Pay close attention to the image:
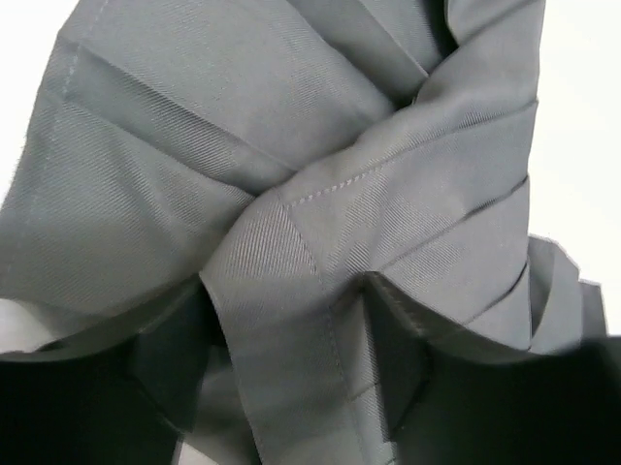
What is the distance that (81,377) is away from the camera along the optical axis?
0.203 ft

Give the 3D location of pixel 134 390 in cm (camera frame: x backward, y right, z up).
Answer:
(-8.0, -3.6, -3.3)

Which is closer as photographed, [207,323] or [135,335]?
[135,335]

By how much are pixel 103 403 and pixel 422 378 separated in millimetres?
62

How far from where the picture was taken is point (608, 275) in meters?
0.36

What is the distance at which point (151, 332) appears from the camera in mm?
89

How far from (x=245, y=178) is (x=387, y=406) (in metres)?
0.11

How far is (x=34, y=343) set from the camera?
0.438 ft

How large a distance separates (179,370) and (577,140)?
1.177 ft

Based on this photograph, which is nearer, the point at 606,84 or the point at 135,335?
the point at 135,335

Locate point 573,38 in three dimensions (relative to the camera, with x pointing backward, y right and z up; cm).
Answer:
(-30.2, 21.8, 15.9)

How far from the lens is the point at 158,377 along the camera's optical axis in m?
0.09

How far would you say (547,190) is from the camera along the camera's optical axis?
29.9 centimetres

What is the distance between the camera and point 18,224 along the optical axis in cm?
12.7

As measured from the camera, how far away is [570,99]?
1.004 feet

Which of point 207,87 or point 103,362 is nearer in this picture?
point 103,362

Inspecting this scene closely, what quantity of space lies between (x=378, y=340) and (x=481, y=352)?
54mm

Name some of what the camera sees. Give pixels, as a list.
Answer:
- clothing (291, 144)
